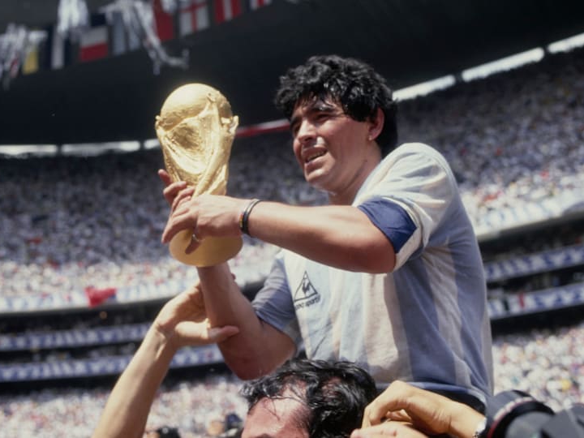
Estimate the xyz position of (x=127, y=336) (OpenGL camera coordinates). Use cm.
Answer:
(-591, -422, -2225)

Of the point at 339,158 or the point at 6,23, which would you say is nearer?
the point at 339,158

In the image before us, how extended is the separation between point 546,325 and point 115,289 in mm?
13648

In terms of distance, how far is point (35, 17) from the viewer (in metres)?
22.5

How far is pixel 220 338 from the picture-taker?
2.34 m

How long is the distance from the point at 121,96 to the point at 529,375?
17.1 metres

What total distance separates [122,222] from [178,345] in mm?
22748

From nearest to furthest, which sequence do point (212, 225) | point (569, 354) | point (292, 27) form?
point (212, 225) < point (569, 354) < point (292, 27)

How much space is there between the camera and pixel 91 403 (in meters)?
21.3

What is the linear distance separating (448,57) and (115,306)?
47.8 feet

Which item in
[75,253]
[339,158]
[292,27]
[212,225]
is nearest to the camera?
[212,225]

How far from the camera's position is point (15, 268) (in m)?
22.6

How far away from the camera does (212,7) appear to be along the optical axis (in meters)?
19.3

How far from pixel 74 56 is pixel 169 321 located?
68.1 feet

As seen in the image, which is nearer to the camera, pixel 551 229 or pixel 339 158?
pixel 339 158

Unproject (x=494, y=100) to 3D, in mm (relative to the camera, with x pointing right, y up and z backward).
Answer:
(7171, 4213, -22248)

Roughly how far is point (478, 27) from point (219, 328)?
20051 millimetres

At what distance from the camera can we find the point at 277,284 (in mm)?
2728

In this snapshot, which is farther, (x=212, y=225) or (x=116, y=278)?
(x=116, y=278)

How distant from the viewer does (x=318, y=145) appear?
88.5 inches

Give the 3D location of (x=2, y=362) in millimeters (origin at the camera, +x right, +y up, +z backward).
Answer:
(-11016, -5470, -23374)

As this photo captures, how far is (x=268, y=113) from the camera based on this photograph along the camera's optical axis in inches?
995

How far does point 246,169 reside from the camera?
25.2 meters
